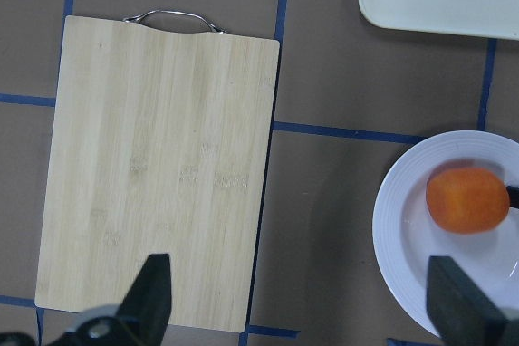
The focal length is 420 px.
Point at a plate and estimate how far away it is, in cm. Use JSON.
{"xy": [404, 228], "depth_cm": 46.4}
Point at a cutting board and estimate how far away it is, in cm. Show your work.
Position in the image: (160, 174)
Edges: (49, 161), (263, 187)
Size in the image = √((263 - 49)² + (187 - 161)²) = 216 px
True size ≈ 24.5 cm
Depth = focal length · true size / size in the image = 420 · 24.5 / 216 = 47.6 cm
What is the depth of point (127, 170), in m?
0.47
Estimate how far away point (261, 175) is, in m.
0.47
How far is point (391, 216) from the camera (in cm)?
45.6
